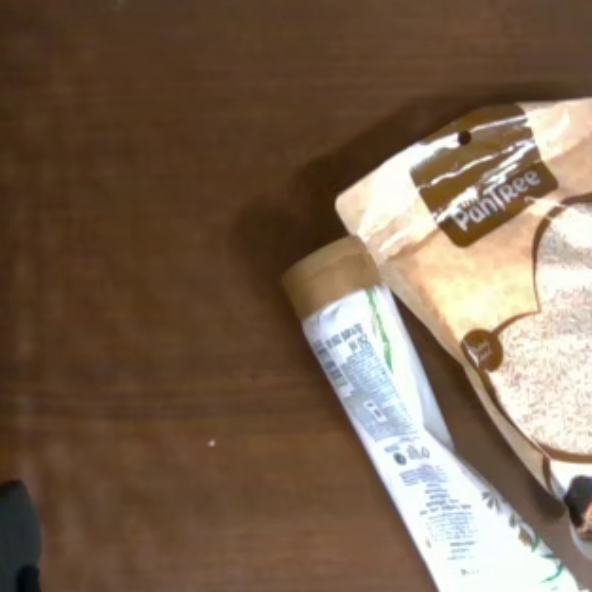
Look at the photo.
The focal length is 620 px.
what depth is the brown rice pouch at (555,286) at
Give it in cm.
33.0
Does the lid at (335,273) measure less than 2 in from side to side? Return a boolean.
true
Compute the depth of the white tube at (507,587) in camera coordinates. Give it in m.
0.303
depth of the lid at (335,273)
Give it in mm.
297
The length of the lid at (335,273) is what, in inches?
1.8
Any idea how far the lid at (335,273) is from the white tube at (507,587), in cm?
17.7
